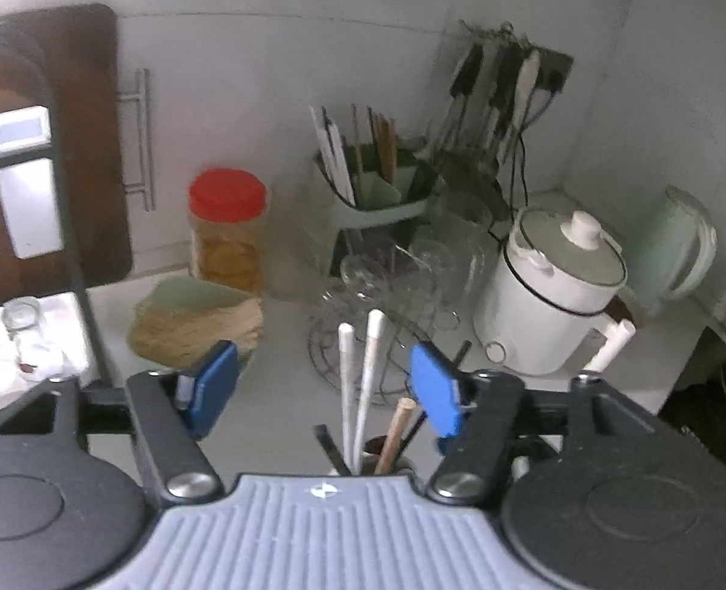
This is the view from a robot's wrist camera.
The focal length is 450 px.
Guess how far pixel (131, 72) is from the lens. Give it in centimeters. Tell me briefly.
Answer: Around 37.8 cm.
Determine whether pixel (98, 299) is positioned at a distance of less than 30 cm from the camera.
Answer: nope
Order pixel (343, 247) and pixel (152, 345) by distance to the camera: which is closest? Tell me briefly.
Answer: Pixel (152, 345).
